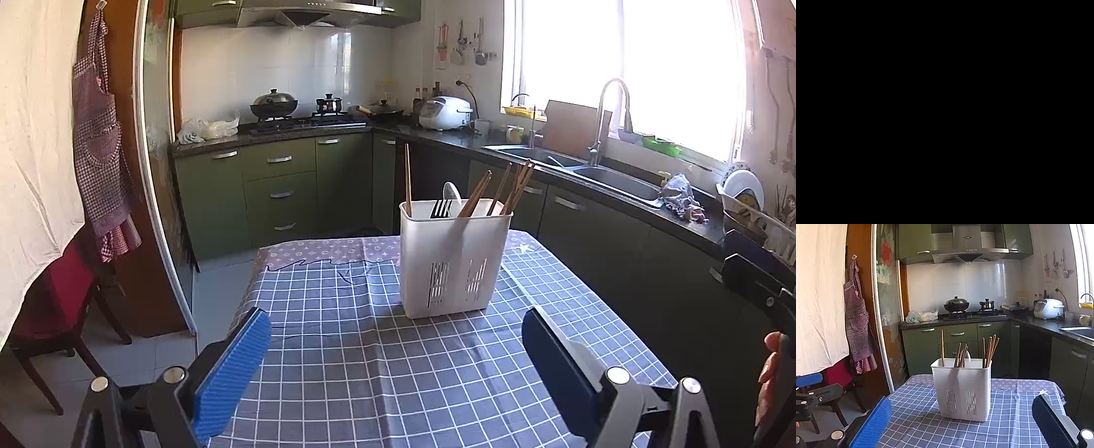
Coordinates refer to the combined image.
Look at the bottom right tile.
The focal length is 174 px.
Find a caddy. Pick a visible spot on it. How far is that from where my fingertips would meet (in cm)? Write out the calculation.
Where the fingertips would meet: at (961, 398), depth ~ 12.9 cm
Caddy: at (963, 391), depth ~ 41.3 cm
Ahead = object depth - fingertip depth = 41.3 - 12.9 = 28.4 cm
Right of the fingertips ~ 0.8 cm
Down from the fingertips ~ 6.3 cm
Total distance = sqrt(ahead**2 + right**2 + down**2) = sqrt(28.4**2 + 0.8**2 + 6.3**2) = 29.1 cm
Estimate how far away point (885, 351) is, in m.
1.41
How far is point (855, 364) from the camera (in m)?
1.34
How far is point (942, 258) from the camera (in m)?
2.02
